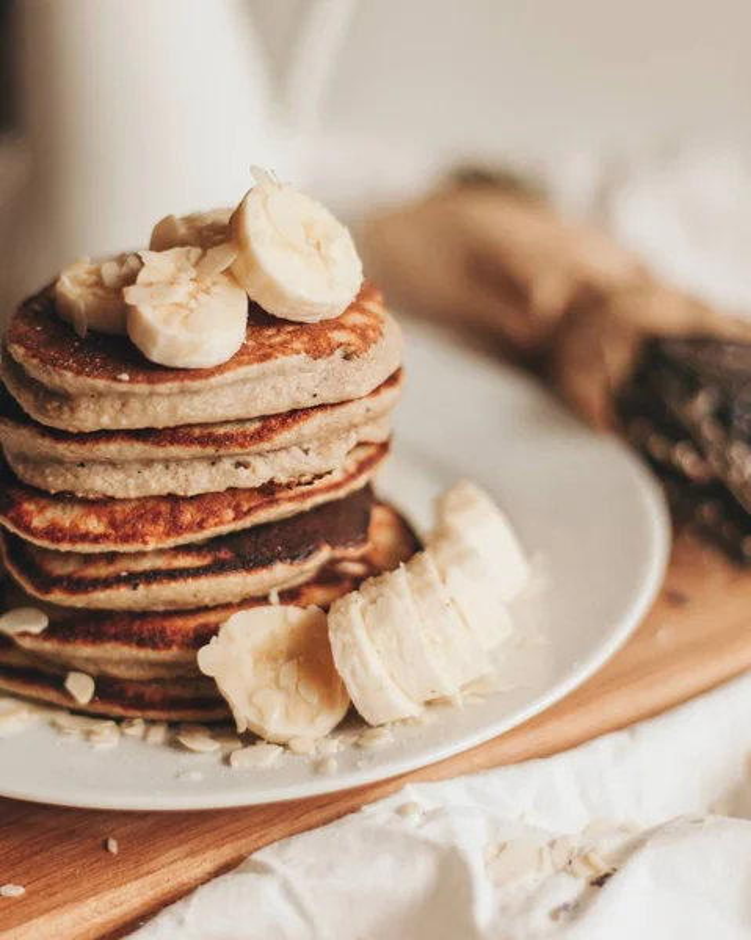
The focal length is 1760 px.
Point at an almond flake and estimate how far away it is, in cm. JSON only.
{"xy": [80, 723], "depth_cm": 39.8}
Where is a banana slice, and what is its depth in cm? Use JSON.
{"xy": [293, 253], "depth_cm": 39.2}
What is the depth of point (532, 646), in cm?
42.8
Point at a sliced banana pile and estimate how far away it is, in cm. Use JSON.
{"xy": [377, 632], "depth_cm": 39.1}
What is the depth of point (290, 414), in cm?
39.3
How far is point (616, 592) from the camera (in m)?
0.450
